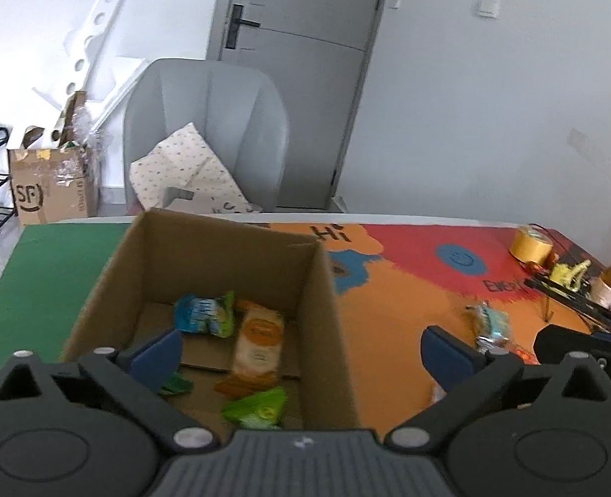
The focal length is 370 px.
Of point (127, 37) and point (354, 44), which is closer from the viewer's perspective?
point (127, 37)

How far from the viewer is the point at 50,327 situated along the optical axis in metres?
0.278

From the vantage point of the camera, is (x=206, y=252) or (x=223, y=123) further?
(x=223, y=123)

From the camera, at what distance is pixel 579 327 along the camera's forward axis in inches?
18.22

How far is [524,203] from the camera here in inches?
40.78

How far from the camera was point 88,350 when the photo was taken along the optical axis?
18.3 cm

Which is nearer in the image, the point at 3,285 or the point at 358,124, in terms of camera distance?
the point at 3,285

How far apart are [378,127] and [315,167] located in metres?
0.482

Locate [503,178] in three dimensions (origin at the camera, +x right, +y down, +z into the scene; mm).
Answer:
(670, -235, 1114)

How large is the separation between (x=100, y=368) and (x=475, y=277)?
548 mm

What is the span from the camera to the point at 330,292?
256 millimetres

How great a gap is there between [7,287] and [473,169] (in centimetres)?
136.5

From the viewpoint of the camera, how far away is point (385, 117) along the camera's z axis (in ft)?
5.758

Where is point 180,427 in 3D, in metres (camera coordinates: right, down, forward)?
(-0.024, 0.034, 0.063)

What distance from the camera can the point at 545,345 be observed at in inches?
6.44

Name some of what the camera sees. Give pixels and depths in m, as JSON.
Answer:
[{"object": "pale blue snack packet", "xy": [488, 324], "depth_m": 0.395}, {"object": "floor box", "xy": [52, 187], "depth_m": 1.375}, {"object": "yellow tape roll", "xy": [531, 244], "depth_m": 0.597}, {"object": "grey chair", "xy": [207, 127], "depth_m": 1.011}, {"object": "open cardboard box", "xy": [325, 307], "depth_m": 0.263}, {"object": "blue-green packet", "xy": [204, 314], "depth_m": 0.300}]

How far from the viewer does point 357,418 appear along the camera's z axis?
0.569 ft

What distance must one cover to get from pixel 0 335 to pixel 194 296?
19.9cm
